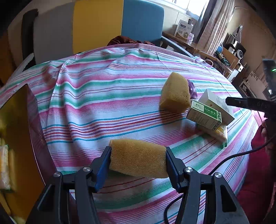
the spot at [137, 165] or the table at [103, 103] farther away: the table at [103, 103]
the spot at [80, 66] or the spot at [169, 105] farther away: the spot at [80, 66]
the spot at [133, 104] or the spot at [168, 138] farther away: the spot at [133, 104]
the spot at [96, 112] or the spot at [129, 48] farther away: the spot at [129, 48]
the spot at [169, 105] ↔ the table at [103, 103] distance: 124 mm
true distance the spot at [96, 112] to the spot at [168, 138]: 133 mm
